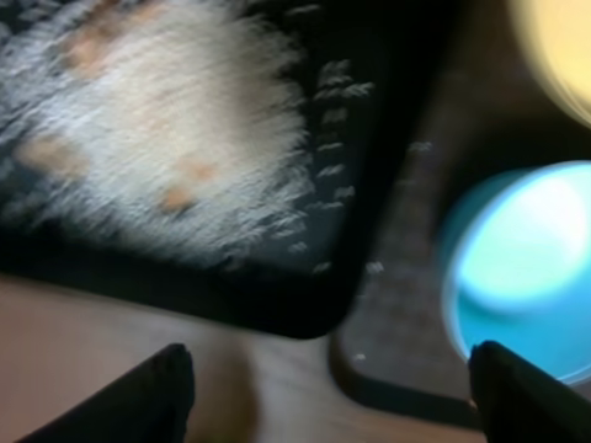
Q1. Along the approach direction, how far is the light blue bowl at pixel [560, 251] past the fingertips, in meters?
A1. 0.138 meters

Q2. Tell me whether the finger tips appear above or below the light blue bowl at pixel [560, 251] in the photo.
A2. Below

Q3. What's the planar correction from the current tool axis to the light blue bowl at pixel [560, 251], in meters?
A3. Right 0.140 meters and down 0.049 meters

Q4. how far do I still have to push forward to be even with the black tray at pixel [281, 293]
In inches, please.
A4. 4.4 inches

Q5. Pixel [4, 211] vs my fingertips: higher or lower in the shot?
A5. Higher

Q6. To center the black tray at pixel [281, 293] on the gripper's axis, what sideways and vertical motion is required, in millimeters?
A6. Left 26 millimeters and down 61 millimeters

